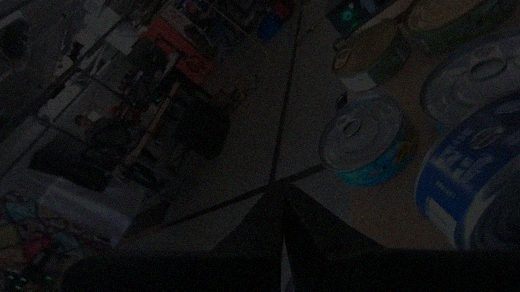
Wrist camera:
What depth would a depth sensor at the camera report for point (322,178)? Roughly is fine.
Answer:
1.8 meters
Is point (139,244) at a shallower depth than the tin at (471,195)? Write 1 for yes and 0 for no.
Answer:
0
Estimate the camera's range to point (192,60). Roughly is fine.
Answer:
4.3 meters
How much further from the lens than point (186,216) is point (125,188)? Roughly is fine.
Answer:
1.4 meters
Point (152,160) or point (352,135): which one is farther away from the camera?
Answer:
Point (152,160)
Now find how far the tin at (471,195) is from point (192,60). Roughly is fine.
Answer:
4.6 meters
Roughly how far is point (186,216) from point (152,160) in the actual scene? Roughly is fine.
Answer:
0.8 meters
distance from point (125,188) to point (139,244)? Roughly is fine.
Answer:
1.1 meters
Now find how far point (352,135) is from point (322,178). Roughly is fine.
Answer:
1.6 meters
